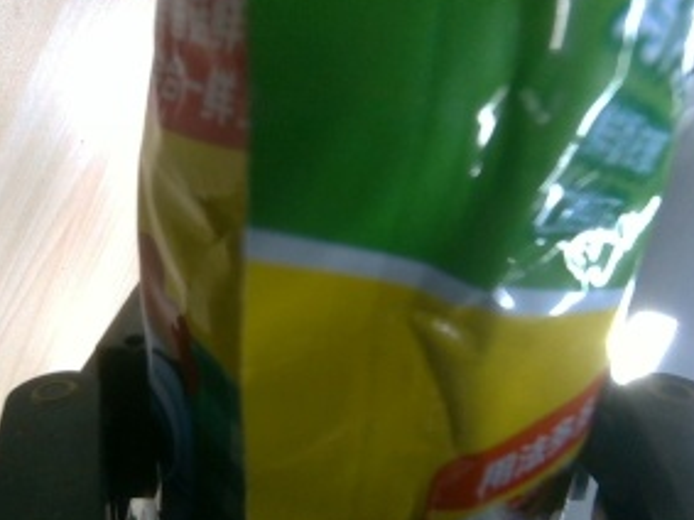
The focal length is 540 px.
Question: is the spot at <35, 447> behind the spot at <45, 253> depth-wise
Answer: No

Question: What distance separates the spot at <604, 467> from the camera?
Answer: 7.3 cm

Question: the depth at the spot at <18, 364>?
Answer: 28.4 cm

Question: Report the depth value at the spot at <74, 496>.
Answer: 5.2 cm

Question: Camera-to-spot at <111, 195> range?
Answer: 29.0 cm

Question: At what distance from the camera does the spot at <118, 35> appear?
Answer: 23.2 cm

